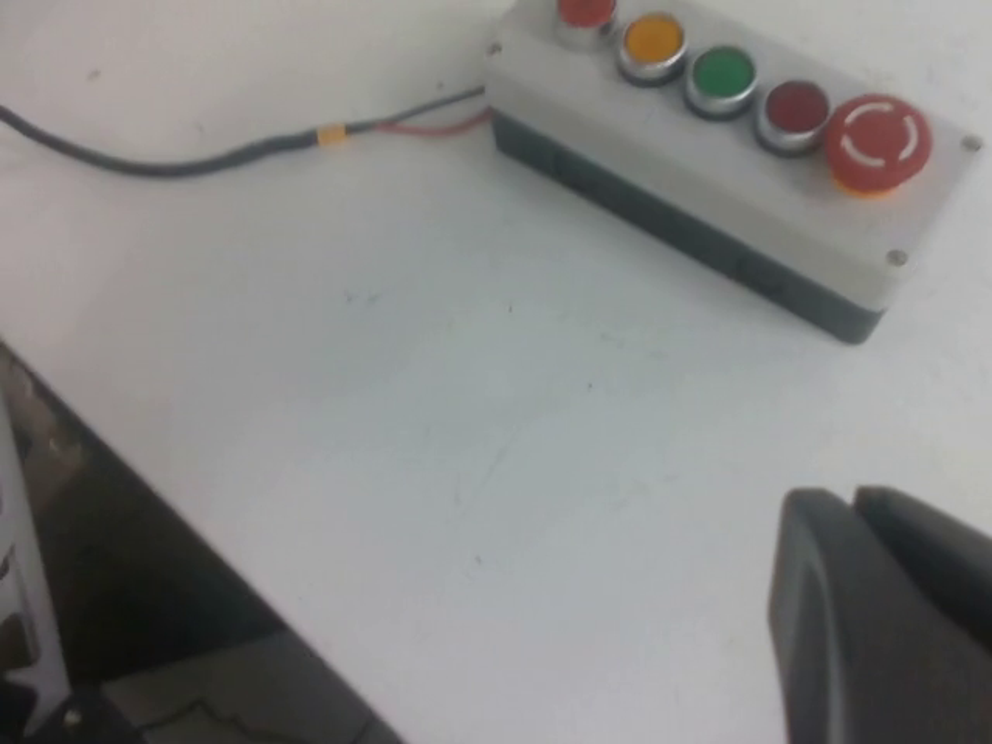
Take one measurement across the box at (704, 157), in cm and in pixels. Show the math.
Actual span: about 9.4 cm
Endpoints: (659, 238), (770, 39)
Apparent span = sqrt((770 - 659)^2 + (238 - 39)^2) = 228 px
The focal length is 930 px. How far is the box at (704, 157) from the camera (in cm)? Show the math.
Depth = focal length * actual span / apparent span = 930 * 9.4 / 228 = 38.3 cm
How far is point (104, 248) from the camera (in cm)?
47.8
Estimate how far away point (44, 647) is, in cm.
41.1
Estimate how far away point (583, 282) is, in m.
0.43
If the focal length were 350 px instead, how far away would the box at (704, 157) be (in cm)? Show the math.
Depth = focal length * actual span / apparent span = 350 * 9.4 / 228 = 14.4 cm
